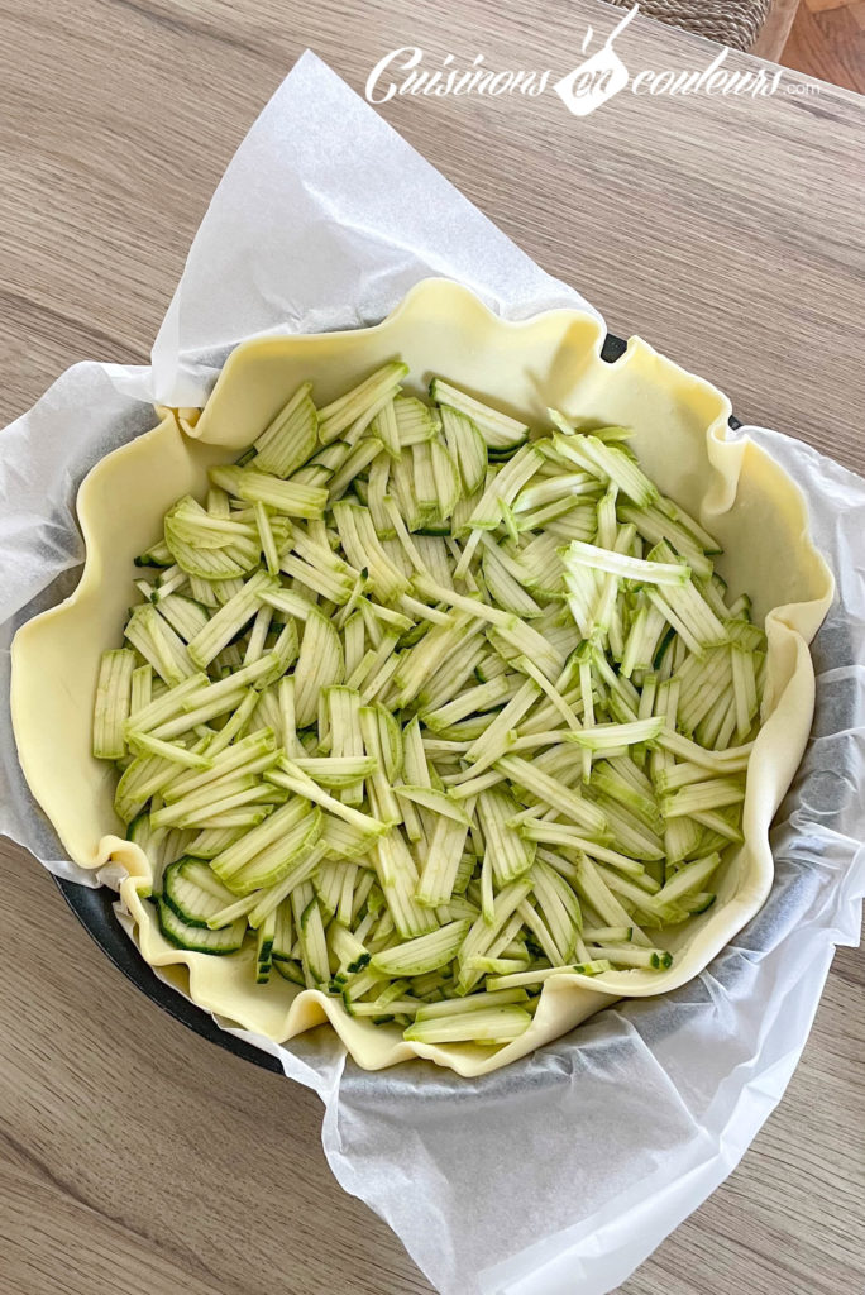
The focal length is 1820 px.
**Question:** The raw pastry dough width in mm? Return JSON.
**Answer:** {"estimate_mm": 285}

**Question:** In this picture, how far from the camera is the raw pastry dough in mm? Return JSON.
**Answer:** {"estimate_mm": 673}

